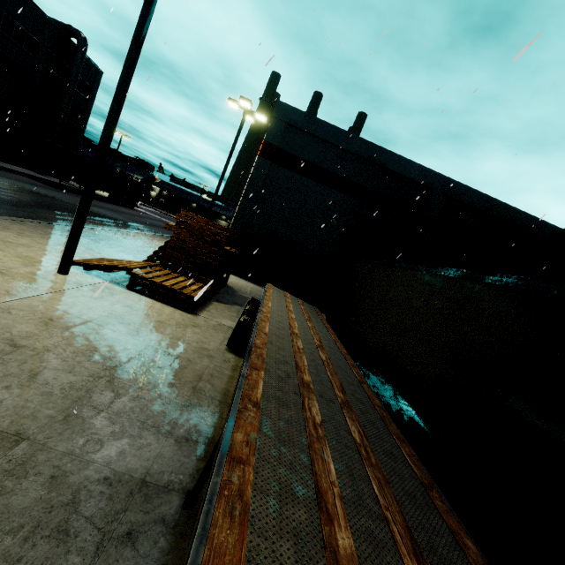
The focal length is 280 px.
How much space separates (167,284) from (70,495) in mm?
6120

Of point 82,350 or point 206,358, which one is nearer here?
point 82,350

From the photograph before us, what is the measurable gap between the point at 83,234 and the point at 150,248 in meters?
3.51

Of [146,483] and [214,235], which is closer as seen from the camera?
[146,483]

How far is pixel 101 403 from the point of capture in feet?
12.2

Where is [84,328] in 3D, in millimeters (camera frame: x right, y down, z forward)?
(-3694, 864, 5266)

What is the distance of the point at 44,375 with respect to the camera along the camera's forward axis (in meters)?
3.79

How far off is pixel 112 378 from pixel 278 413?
3089mm

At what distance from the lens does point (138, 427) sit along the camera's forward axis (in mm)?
3580

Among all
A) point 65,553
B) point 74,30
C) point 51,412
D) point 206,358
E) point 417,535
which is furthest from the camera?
point 74,30

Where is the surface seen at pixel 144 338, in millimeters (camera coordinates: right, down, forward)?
(-2843, 1153, 5812)

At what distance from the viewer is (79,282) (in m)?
7.24

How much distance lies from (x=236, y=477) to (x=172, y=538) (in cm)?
164

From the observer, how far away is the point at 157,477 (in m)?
3.05

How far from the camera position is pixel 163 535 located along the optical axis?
254 centimetres

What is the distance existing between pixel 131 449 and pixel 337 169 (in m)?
17.9

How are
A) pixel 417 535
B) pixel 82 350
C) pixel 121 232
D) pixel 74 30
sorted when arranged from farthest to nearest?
pixel 74 30, pixel 121 232, pixel 82 350, pixel 417 535

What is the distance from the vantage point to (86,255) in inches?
380

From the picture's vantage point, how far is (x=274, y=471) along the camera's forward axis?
6.09 ft

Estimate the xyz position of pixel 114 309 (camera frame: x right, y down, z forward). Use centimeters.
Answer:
(-390, 62, 655)

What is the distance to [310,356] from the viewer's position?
457 cm

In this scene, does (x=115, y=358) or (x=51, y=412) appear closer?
(x=51, y=412)

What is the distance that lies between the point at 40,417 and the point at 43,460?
625 millimetres
